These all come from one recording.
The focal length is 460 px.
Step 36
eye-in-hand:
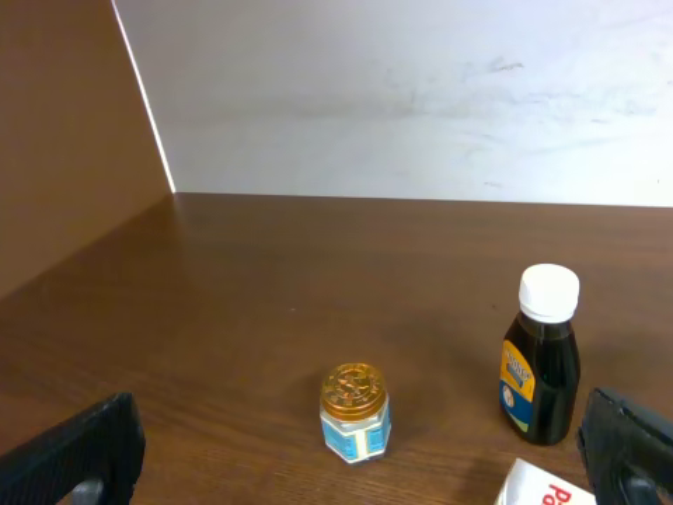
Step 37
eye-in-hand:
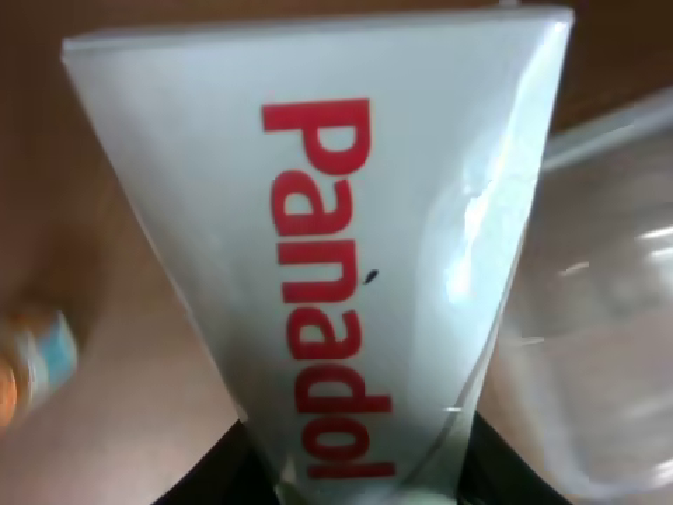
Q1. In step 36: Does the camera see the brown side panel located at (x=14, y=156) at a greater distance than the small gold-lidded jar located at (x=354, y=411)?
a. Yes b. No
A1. a

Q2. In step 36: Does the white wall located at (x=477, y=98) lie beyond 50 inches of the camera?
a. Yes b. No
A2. b

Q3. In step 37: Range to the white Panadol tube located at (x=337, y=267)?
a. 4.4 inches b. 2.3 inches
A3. b

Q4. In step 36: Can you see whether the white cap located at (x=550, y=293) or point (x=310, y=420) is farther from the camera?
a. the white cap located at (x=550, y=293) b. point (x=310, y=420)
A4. b

